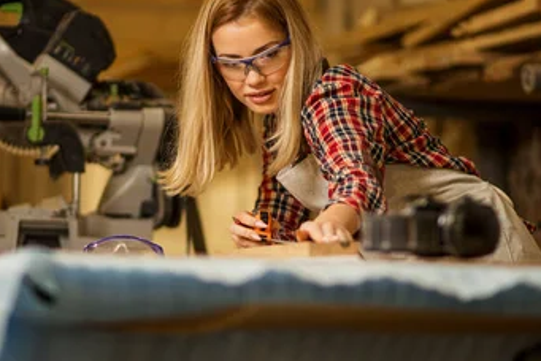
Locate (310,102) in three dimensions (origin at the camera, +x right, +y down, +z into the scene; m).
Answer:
(0.07, -0.14, 2.67)

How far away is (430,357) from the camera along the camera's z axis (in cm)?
187

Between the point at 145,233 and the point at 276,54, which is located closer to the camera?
the point at 276,54

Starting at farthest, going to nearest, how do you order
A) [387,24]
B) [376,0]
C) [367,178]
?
[376,0]
[387,24]
[367,178]

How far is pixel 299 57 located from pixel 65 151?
147 cm

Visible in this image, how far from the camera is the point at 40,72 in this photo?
4099mm

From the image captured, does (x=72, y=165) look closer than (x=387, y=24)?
Yes

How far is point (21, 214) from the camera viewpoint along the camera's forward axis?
3.98m

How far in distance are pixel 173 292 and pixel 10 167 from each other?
6.91 metres

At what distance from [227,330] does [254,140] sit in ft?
4.26

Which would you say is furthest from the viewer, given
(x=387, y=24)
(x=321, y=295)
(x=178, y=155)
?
(x=387, y=24)

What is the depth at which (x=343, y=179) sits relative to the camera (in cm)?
246

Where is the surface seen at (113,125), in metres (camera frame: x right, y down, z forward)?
(-0.43, -0.15, 4.11)

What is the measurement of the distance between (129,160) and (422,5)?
173 centimetres

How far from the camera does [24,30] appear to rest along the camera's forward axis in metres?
4.16

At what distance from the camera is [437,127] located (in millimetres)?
6117

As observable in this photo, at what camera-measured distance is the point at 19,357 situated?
1682 mm

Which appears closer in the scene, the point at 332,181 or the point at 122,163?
the point at 332,181

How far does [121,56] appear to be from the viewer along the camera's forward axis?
294 inches

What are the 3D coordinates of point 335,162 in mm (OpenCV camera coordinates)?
(108, -30, 2518)

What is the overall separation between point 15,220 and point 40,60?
1.54 feet

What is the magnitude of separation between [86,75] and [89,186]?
2.22 metres

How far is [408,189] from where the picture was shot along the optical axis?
287 centimetres
